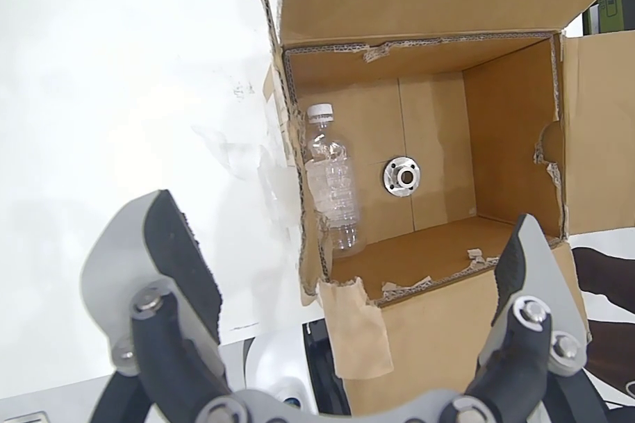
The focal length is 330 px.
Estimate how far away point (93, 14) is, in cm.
33.8
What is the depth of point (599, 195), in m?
0.38
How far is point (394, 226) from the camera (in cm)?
48.4
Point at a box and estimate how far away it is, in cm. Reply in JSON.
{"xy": [428, 0], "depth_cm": 25.1}
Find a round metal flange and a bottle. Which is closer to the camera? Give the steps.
Round metal flange: pixel (400, 173), depth ≈ 46.6 cm
Bottle: pixel (329, 166), depth ≈ 39.7 cm
Depths: 39.7 < 46.6
Closer: bottle
